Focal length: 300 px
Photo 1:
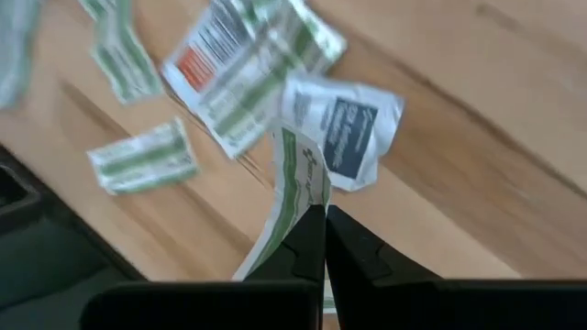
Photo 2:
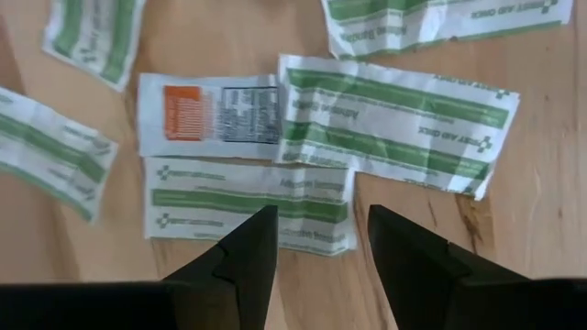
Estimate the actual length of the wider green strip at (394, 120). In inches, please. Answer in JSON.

{"answer_in": 3.2}

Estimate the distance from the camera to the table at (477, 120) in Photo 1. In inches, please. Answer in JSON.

{"answer_in": 4.8}

